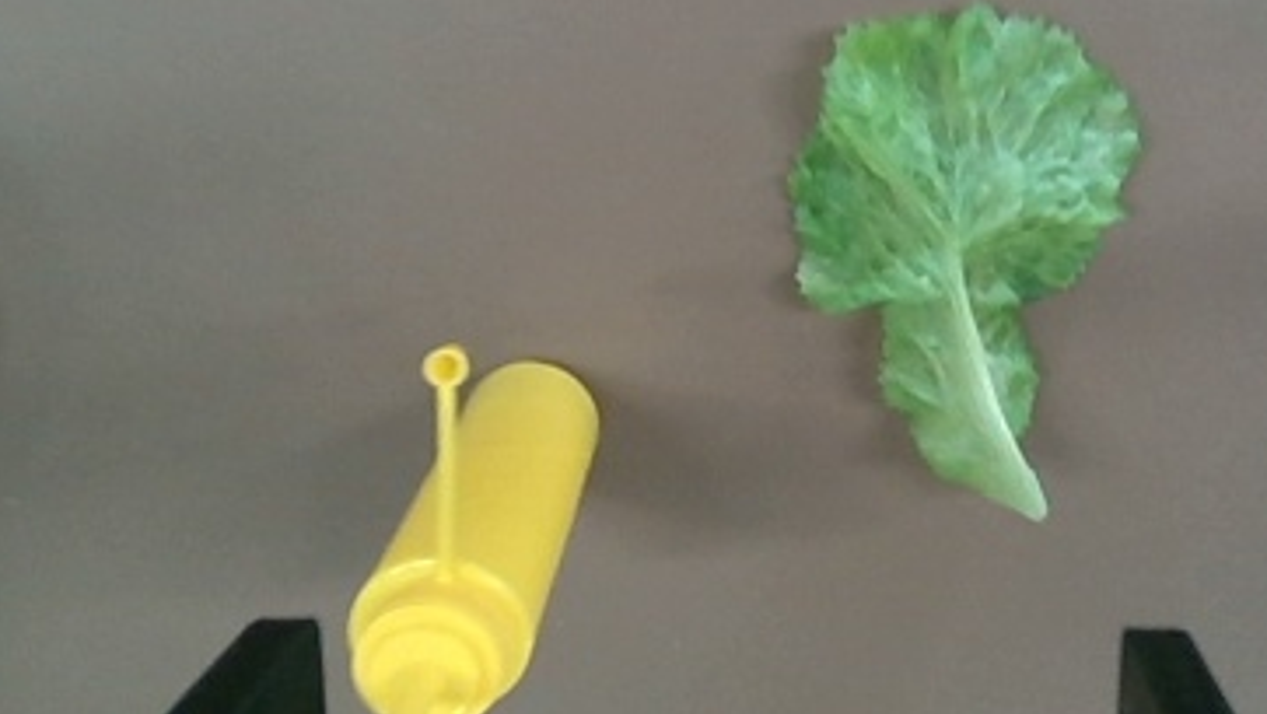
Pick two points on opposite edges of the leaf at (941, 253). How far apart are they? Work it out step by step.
Actual span ≈ 14.0 cm
Opposite edges: (901, 414), (1003, 14)
Span in the image = √((1003 − 901)² + (414 − 14)²) = 413 px
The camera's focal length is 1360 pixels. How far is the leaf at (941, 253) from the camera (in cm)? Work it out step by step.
Distance = focal length × actual span ÷ span in the image = 1360 × 14.0 ÷ 413 = 46.1 cm
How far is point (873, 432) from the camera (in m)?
0.49
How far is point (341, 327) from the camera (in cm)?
47.7
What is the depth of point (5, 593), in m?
0.50
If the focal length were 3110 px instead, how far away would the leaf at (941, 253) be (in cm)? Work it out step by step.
Distance = focal length × actual span ÷ span in the image = 3110 × 14.0 ÷ 413 = 105.4 cm
